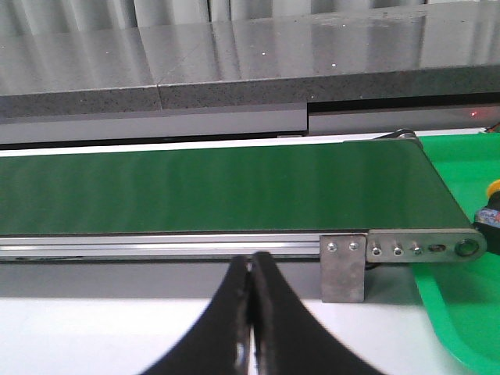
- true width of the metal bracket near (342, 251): 3 centimeters
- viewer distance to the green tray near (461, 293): 31 centimeters
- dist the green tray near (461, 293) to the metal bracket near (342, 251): 11 centimeters
